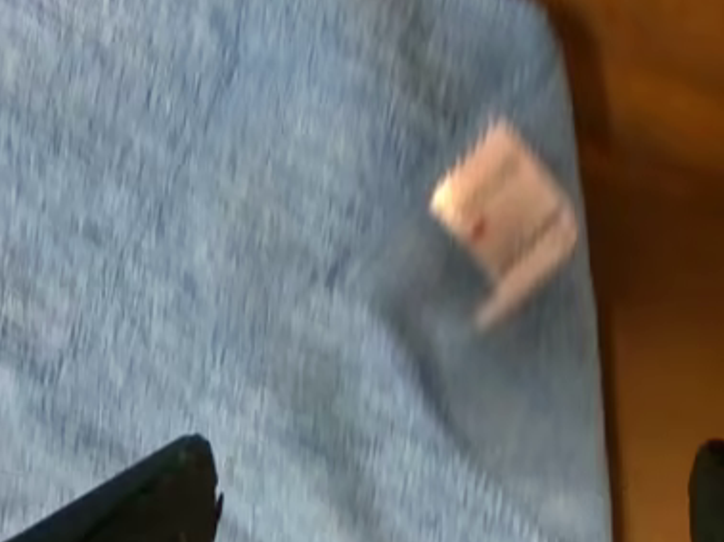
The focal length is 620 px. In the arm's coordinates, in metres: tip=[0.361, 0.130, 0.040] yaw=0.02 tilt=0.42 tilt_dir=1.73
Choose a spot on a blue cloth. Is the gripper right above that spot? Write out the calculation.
Blue cloth: pixel (165, 104)
Going straight down, the gripper lands at: (460, 408)
Gap right in the image: about -0.071 m
Gap up in the image: about 0.071 m
Image right, in the arm's axes = (cos(yaw), sin(yaw)) = (cos(0.02), sin(0.02)) = (1.000, 0.020)
Image up, in the arm's axes = (-sin(yaw), cos(yaw)) = (-0.020, 1.000)
Move = gap right * image right + gap up * image up = -0.071 * (1.000, 0.020) + 0.071 * (-0.020, 1.000) = (-0.072, 0.070) m
Goal = tip + move = (0.361, 0.130) + (-0.072, 0.070) = (0.289, 0.200) m
Distance to move = sqrt((-0.072)^2 + 0.070^2) = 0.100 m
Lined up (within 0.02 m)? 0.100 >= 0.02, so no
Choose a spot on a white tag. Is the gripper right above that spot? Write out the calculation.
White tag: pixel (500, 205)
Going straight down, the gripper lands at: (460, 408)
Gap right in the image: about 0.009 m
Gap up in the image: about 0.047 m
Image right, in the arm's axes = (cos(yaw), sin(yaw)) = (cos(0.02), sin(0.02)) = (1.000, 0.020)
Image up, in the arm's axes = (-sin(yaw), cos(yaw)) = (-0.020, 1.000)
Move = gap right * image right + gap up * image up = 0.009 * (1.000, 0.020) + 0.047 * (-0.020, 1.000) = (0.008, 0.047) m
Goal = tip + move = (0.361, 0.130) + (0.008, 0.047) = (0.369, 0.177) m
Distance to move = sqrt(0.008^2 + 0.047^2) = 0.048 m
Lined up (within 0.02 m)? 0.048 >= 0.02, so no
